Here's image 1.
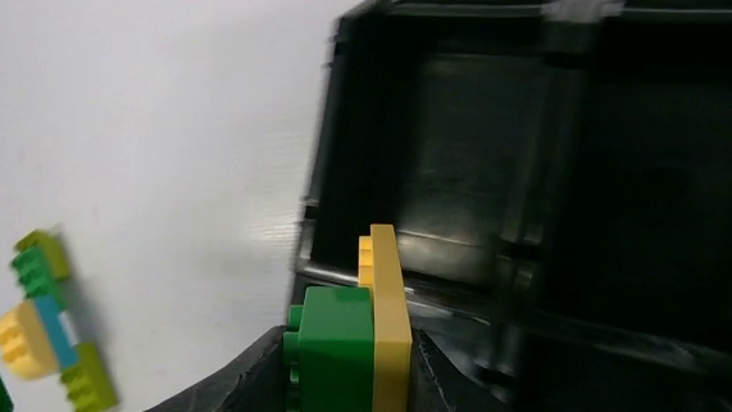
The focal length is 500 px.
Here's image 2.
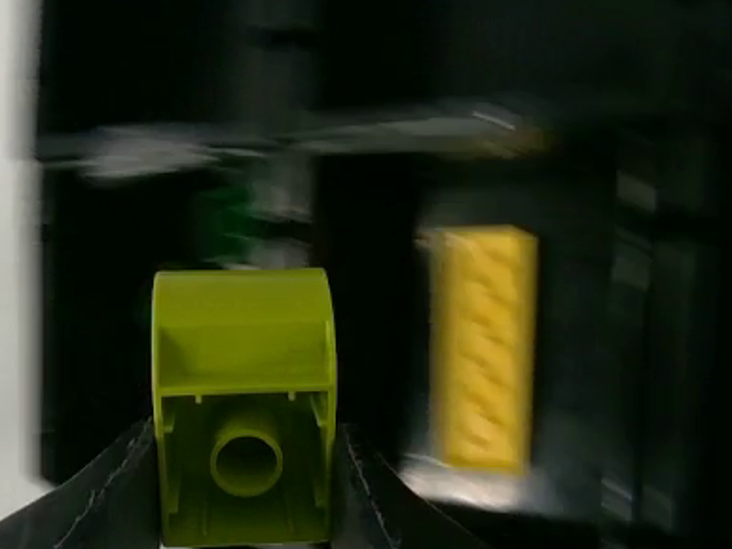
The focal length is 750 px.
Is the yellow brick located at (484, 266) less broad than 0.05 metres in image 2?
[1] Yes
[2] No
[1] Yes
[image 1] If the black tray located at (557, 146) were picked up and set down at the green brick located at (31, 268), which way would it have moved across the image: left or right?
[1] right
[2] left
[2] left
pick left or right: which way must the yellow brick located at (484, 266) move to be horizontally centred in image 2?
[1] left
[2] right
[1] left
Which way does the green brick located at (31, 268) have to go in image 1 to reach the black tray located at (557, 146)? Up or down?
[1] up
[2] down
[1] up
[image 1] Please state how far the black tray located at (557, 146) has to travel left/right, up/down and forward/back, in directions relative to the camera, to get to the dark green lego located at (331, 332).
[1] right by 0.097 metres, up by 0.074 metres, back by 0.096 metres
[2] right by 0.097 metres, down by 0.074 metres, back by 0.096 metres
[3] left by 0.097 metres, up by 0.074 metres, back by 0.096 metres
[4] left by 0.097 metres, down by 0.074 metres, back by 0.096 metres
[4] left by 0.097 metres, down by 0.074 metres, back by 0.096 metres
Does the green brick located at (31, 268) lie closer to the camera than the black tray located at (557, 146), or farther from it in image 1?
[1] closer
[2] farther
[2] farther
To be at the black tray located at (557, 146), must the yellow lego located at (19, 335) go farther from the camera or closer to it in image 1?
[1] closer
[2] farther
[1] closer
